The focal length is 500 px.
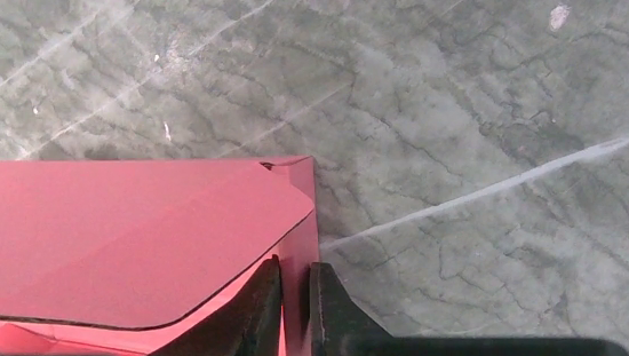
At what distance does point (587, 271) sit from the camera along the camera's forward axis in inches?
5.06

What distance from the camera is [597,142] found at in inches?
4.84

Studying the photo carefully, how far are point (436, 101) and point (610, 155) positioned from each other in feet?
0.15

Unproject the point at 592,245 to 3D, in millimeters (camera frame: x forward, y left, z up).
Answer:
(127, -72, -18)

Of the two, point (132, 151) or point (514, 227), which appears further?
point (132, 151)

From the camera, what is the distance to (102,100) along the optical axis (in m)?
0.18

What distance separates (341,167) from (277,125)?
0.03 m

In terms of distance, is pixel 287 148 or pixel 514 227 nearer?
pixel 514 227

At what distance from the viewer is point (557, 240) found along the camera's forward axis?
0.13 metres

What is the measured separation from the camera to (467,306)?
0.14 meters

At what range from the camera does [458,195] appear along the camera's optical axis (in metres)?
0.14

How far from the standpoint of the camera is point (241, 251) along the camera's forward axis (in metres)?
0.10

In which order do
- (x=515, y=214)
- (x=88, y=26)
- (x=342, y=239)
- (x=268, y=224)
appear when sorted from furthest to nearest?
(x=88, y=26) → (x=342, y=239) → (x=515, y=214) → (x=268, y=224)

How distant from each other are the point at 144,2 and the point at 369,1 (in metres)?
0.08

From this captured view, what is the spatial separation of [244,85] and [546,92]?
0.286ft

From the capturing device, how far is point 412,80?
138 millimetres

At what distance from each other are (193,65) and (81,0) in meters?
0.05

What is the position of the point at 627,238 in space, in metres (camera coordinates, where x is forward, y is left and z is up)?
(0.124, -0.079, -0.015)

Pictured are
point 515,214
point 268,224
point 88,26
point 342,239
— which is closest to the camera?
point 268,224

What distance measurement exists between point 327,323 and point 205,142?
0.09 metres

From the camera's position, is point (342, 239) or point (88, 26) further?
point (88, 26)

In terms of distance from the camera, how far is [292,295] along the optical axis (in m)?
0.14

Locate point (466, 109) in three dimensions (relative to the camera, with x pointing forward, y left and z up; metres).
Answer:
(0.134, -0.041, 0.018)
